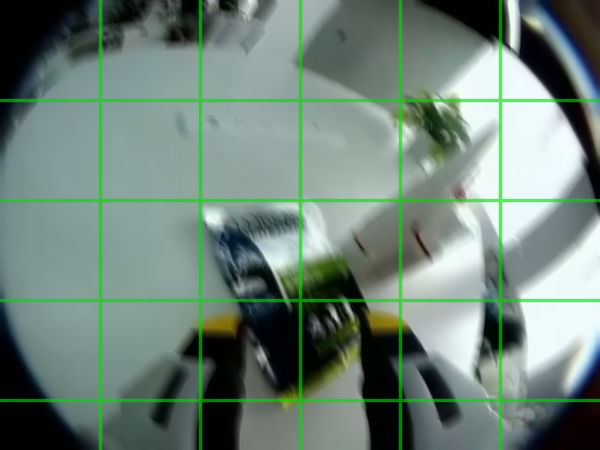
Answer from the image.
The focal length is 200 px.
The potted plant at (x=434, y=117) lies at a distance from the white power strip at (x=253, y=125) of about 77 centimetres.
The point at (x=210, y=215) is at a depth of 15 centimetres.
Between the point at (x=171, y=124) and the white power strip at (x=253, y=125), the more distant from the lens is the white power strip at (x=253, y=125).
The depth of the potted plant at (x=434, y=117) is 60 centimetres.
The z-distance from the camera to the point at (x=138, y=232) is 11 centimetres.
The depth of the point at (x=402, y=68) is 161 centimetres.
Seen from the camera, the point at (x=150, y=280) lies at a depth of 10 centimetres.
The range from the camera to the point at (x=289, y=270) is 16 centimetres.
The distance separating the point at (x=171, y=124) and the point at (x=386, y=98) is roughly 256 centimetres.
